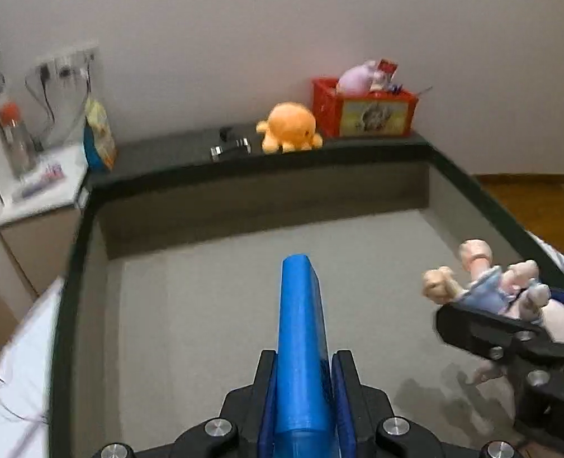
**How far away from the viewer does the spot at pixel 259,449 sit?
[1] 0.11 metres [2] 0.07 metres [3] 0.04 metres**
[2] 0.07 metres

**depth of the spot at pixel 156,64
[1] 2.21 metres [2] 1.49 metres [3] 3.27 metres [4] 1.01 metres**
[4] 1.01 metres

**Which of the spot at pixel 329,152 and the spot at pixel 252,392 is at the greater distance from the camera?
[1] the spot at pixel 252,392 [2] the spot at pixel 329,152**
[2] the spot at pixel 329,152

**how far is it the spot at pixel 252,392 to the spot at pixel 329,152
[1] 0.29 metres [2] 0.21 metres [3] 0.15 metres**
[2] 0.21 metres

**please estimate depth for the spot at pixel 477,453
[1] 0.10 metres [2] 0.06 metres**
[2] 0.06 metres

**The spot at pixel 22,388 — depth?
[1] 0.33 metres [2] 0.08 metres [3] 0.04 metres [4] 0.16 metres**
[4] 0.16 metres

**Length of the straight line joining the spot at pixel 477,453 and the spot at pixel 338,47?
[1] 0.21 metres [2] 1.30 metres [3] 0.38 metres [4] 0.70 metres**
[2] 1.30 metres

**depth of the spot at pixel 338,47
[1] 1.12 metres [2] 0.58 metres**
[1] 1.12 metres

